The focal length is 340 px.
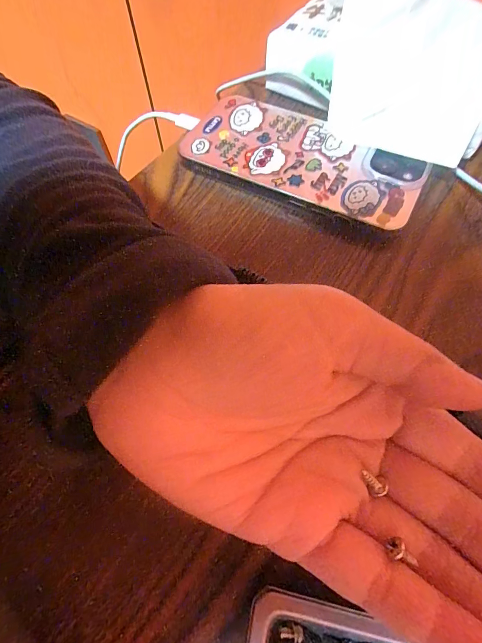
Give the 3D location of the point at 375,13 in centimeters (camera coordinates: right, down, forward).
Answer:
(7.4, -16.9, 18.9)

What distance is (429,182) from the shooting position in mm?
206

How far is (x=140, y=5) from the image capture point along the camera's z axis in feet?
0.896

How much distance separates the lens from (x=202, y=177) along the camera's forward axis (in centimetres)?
21.2

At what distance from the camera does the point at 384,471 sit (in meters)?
0.106

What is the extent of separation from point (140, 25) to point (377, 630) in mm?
440

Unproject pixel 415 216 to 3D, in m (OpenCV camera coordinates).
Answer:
(0.099, -0.060, 0.194)

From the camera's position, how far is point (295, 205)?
194 mm

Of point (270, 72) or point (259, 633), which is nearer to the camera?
point (259, 633)

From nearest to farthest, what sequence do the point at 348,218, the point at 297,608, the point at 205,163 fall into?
the point at 297,608 < the point at 348,218 < the point at 205,163

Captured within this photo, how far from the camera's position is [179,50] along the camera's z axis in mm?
371

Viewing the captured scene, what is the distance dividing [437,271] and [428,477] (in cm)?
11.7

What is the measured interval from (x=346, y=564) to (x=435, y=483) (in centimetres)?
3.5

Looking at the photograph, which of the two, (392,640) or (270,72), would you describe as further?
(270,72)

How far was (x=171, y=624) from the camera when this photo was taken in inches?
4.63

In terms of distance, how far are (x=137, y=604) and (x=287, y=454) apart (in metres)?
0.079

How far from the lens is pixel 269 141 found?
212 mm

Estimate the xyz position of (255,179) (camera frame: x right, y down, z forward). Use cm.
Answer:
(0.8, -8.2, 19.9)

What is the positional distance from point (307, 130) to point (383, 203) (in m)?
0.069

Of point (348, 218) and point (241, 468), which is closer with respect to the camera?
point (241, 468)

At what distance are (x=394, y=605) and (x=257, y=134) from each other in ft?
0.753

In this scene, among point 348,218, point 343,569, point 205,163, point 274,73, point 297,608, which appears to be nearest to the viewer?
point 343,569

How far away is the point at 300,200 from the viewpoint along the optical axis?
0.193 meters
